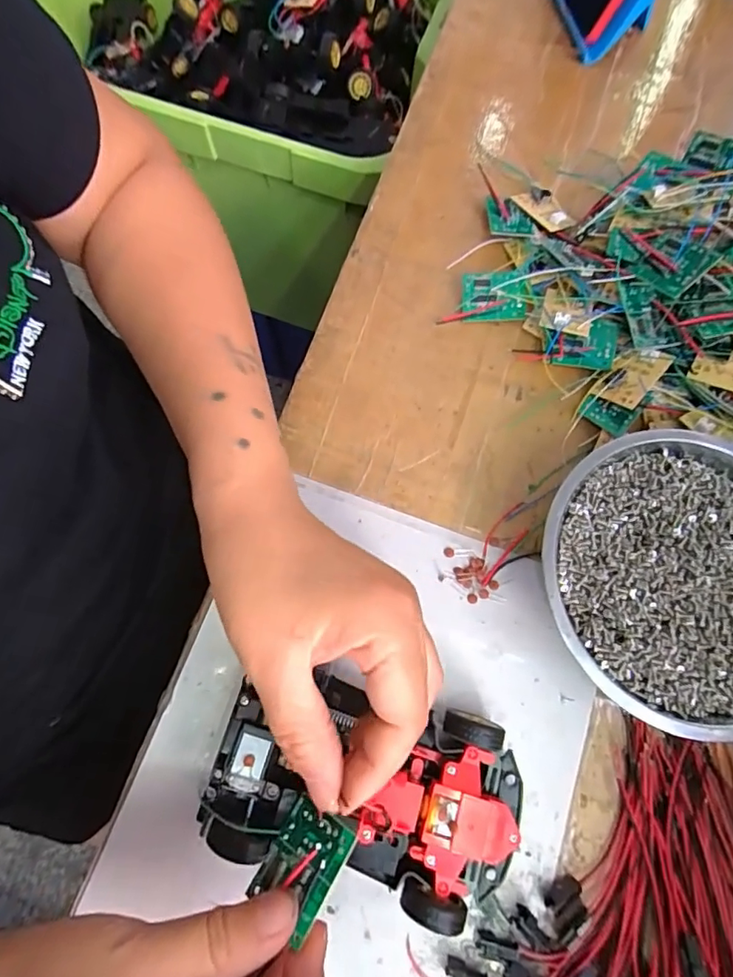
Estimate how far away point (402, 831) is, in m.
0.224
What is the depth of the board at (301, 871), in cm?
19.5
